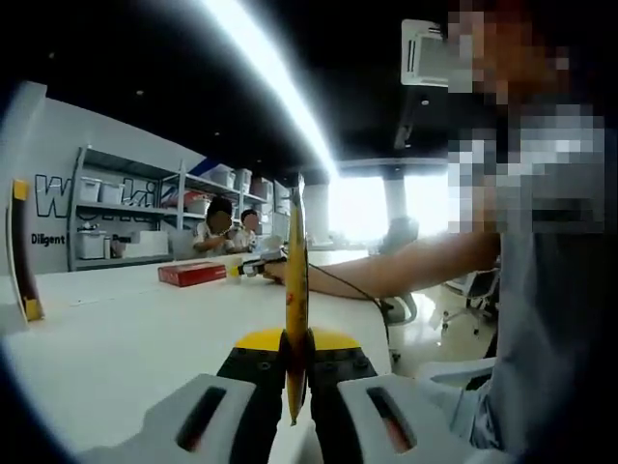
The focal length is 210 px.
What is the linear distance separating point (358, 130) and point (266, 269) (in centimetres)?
345.6

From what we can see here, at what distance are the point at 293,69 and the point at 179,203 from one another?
2297 mm

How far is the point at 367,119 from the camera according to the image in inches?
111.93

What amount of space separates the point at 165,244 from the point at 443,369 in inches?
114.50

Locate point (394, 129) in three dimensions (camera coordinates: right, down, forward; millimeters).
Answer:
(1593, -1858, 3009)

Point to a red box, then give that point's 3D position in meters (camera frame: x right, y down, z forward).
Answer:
(191, 274), at (-0.361, 0.127, 0.577)

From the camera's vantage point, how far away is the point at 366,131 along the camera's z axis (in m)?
3.259

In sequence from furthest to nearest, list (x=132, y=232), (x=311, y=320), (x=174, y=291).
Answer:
(x=132, y=232) → (x=174, y=291) → (x=311, y=320)

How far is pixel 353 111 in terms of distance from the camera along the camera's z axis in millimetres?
2667

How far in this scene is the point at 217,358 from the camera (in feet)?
0.697

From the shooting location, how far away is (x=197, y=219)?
9.845ft

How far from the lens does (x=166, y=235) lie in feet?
7.466

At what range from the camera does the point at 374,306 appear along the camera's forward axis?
15.31 inches

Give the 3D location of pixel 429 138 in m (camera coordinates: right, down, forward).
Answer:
(2.353, -1.800, 3.009)

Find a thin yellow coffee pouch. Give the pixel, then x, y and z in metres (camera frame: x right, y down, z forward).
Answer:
[296, 280], at (-0.004, 0.023, 0.098)

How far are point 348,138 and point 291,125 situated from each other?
1.145 metres

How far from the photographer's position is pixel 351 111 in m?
2.667

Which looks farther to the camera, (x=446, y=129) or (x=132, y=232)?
(x=446, y=129)

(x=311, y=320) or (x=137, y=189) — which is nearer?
(x=311, y=320)
